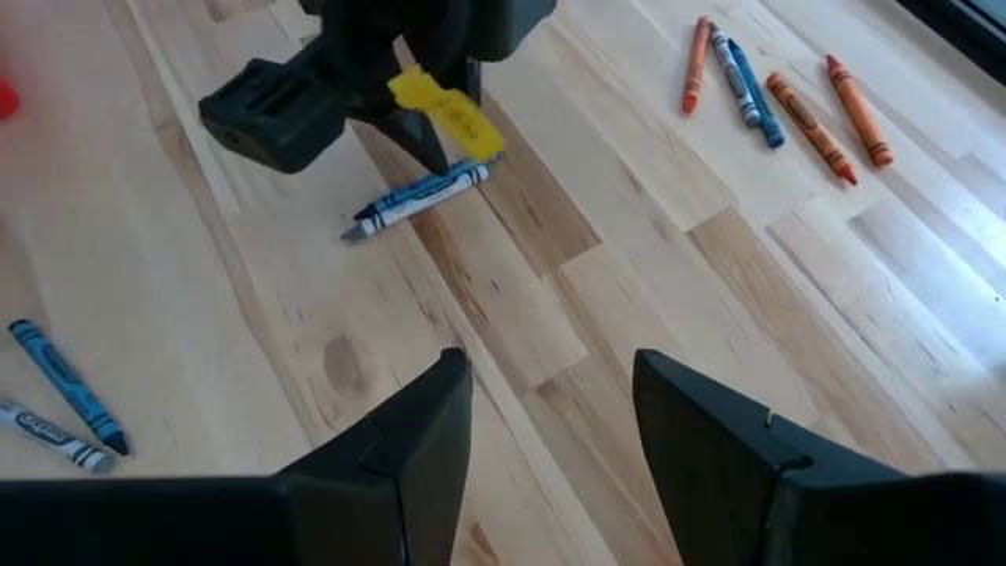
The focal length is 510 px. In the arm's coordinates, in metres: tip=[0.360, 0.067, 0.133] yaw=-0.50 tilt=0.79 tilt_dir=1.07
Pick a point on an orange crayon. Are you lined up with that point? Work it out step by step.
Orange crayon: at (697, 62)
Going straight down, the gripper lands at: (535, 450)
Offset right in the image ≈ 0.114 m
Offset up in the image ≈ 0.249 m
Image right, in the arm's axes = (cos(yaw), sin(yaw)) = (cos(-0.50), sin(-0.50)) = (0.878, -0.479)
Image up, in the arm's axes = (-sin(yaw), cos(yaw)) = (0.479, 0.878)
Move = offset right × image right + offset up × image up = 0.114 × (0.878, -0.479) + 0.249 × (0.479, 0.878) = (0.219, 0.164) m
Goal = tip + move = (0.360, 0.067) + (0.219, 0.164) = (0.579, 0.231) m
Length of the move = √(0.219² + 0.164²) = 0.274 m
Lined up (within 0.02 m)? 0.274 ≥ 0.02, so no
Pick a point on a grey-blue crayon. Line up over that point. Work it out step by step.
Grey-blue crayon: at (65, 378)
Going straight down, the gripper lands at: (535, 450)
Offset right in the image ≈ -0.220 m
Offset up in the image ≈ 0.029 m
Image right, in the arm's axes = (cos(yaw), sin(yaw)) = (cos(-0.50), sin(-0.50)) = (0.878, -0.479)
Image up, in the arm's axes = (-sin(yaw), cos(yaw)) = (0.479, 0.878)
Move = offset right × image right + offset up × image up = -0.220 × (0.878, -0.479) + 0.029 × (0.479, 0.878) = (-0.179, 0.131) m
Goal = tip + move = (0.360, 0.067) + (-0.179, 0.131) = (0.181, 0.198) m
Length of the move = √((-0.179)² + 0.131²) = 0.222 m
Lined up already (within 0.02 m)? 0.222 ≥ 0.02, so no
